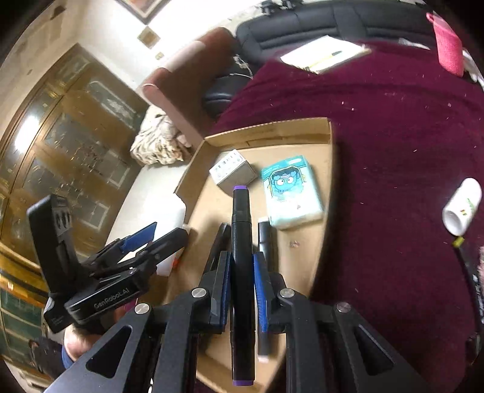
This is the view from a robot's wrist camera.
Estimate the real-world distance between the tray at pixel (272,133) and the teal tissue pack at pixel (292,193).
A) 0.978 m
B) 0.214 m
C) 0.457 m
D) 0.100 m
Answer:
D
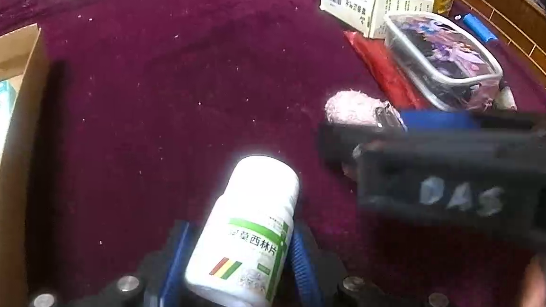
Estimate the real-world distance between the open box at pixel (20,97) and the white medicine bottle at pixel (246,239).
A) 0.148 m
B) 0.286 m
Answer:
A
